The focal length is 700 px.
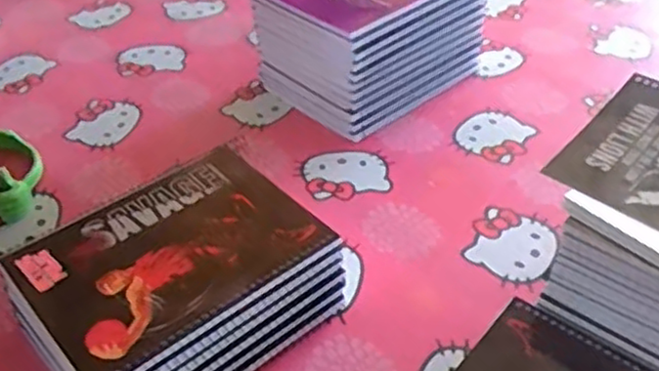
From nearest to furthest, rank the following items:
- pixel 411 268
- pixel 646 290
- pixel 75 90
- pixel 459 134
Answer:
pixel 646 290, pixel 411 268, pixel 459 134, pixel 75 90

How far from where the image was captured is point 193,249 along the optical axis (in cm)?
49.8

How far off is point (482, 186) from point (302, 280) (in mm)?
233

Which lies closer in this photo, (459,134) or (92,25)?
(459,134)

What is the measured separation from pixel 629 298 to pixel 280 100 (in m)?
0.433

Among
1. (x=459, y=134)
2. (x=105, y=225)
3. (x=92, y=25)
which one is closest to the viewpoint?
(x=105, y=225)

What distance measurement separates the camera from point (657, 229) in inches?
17.19

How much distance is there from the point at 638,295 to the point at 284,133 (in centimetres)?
39.3

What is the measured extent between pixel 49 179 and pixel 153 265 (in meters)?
0.250

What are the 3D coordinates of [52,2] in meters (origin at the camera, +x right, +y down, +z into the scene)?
(-0.387, -0.256, 0.974)

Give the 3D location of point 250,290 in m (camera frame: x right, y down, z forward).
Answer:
(-0.053, 0.071, 0.467)

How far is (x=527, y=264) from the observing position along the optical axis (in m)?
0.574

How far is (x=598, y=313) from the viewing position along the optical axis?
45.8cm

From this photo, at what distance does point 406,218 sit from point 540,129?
195mm

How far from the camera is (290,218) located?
1.675 ft

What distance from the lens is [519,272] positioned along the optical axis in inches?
22.34

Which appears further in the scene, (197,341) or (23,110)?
(23,110)

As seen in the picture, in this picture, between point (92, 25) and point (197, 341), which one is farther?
point (92, 25)

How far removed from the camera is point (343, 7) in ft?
2.336

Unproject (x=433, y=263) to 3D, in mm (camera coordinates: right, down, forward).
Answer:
(87, 65, 581)

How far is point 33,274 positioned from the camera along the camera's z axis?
47.8cm

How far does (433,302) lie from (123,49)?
54.9 centimetres

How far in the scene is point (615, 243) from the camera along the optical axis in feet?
1.456
